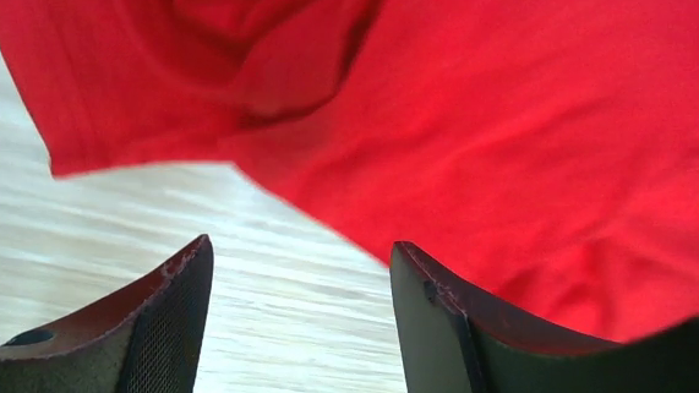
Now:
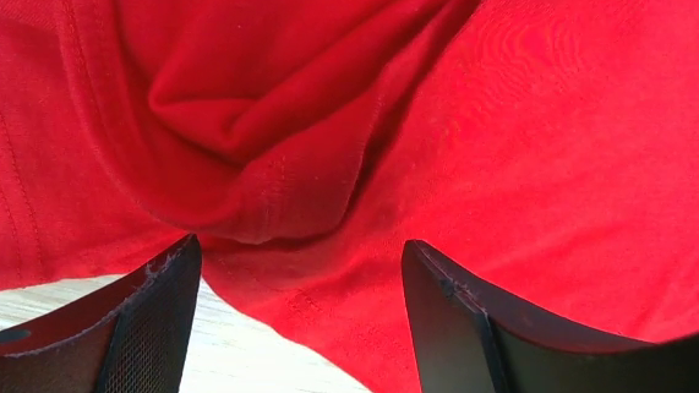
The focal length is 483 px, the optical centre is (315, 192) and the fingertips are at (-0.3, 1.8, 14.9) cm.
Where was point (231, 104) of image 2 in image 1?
out of view
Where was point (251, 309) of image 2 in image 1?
[273, 183]
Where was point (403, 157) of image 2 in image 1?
[386, 38]
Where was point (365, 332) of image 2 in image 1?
[376, 209]
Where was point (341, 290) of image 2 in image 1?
[349, 168]
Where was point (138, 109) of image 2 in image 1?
[166, 15]
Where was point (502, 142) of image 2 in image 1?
[478, 21]
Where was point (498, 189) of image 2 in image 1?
[480, 66]
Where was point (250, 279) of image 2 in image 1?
[268, 154]
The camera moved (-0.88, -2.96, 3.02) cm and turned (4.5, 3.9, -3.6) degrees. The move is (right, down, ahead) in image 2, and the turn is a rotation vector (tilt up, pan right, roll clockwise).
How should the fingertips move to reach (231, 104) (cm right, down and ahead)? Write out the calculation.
Same point in image 1: out of view, so can't triangulate
Depth ≈ 13.9 cm
Right of the camera = (x - centre x) × depth / focal length = (231 - 315) × 13.9 / 483 = -2.4 cm
Down from the camera = (y - centre y) × depth / focal length = (104 - 192) × 13.9 / 483 = -2.5 cm
Offset = (right, down, depth) - fingertips = (-2.4, -2.5, 13.9) - (-0.3, 1.8, 14.9) = (-2.1, -4.3, -1.0) cm
Is that point where the fingertips would close? no
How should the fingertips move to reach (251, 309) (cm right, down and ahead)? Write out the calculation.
Same point in image 1: (273, 183)
Lens distortion: small
Without the rotation = (273, 183) rotated by (-4.5, -3.9, 3.6) degrees = (239, 217)
Shift in y = 217 - 309 = -92 px
Pixels from centre = 217 - 192 = 25 px
Depth = (focal length × move down - pixels from centre × move ahead) / shift = (483 × (-2.96) - 25 × 3.02) / (-92) = (-1429.68 - 75.5) / (-92) = -1505.18 / (-92) = 16.4 cm
Right of the camera = (x - centre x) × depth / focal length = (251 - 315) × 16.4 / 483 = -2.2 cm
Down from the camera = (y - centre y) × depth / focal length = (309 - 192) × 16.4 / 483 = 4.0 cm
Offset = (right, down, depth) - fingertips = (-2.2, 4.0, 16.4) - (-0.3, 1.8, 14.9) = (-1.9, 2.2, 1.5) cm
Is that point where the fingertips would close? no
